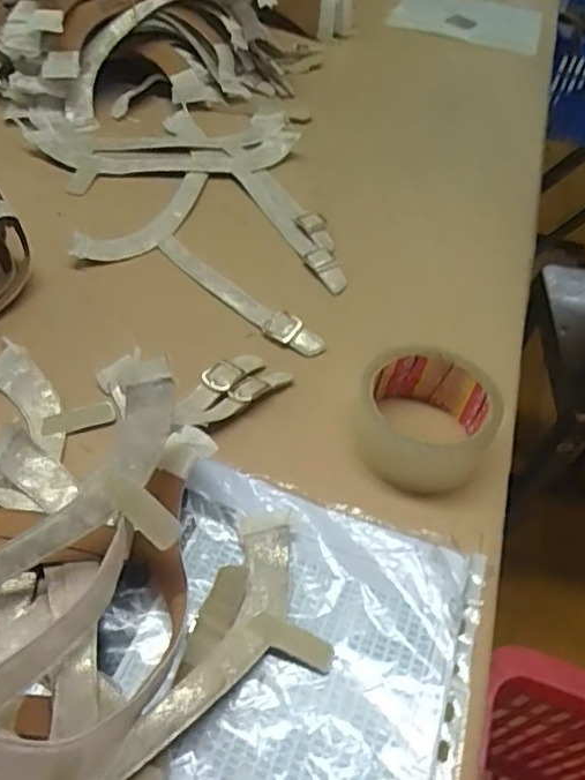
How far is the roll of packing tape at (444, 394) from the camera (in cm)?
45.1
